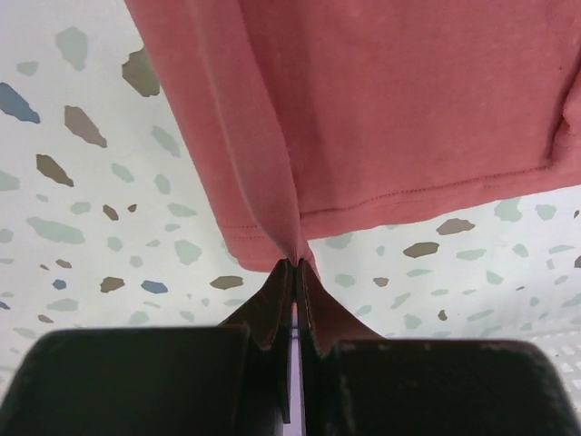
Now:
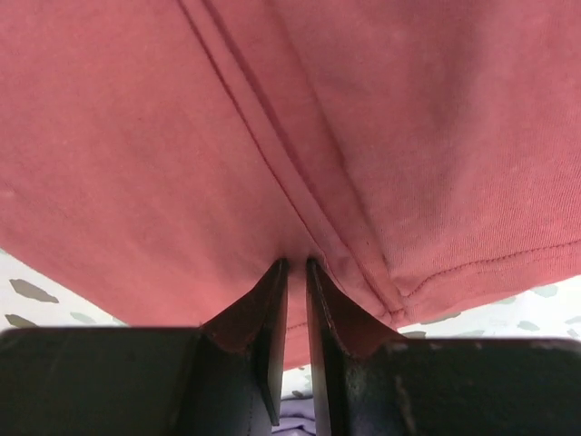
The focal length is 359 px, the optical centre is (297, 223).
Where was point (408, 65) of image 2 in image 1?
out of view
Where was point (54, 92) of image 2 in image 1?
out of view
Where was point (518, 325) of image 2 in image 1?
[513, 249]
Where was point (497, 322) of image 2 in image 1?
[499, 242]
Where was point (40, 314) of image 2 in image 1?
[77, 161]
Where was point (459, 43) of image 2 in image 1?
out of view
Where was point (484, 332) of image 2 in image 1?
[484, 254]
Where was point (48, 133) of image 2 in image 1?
out of view
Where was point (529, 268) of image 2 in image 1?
[547, 179]
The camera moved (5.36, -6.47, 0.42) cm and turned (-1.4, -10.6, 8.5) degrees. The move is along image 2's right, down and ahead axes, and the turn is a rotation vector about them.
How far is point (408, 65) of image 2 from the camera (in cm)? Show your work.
Match in image 1: out of view, so can't triangulate
Depth ≈ 9.5 cm
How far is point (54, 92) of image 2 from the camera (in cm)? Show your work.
Match in image 1: out of view, so can't triangulate
Depth ≈ 9.8 cm
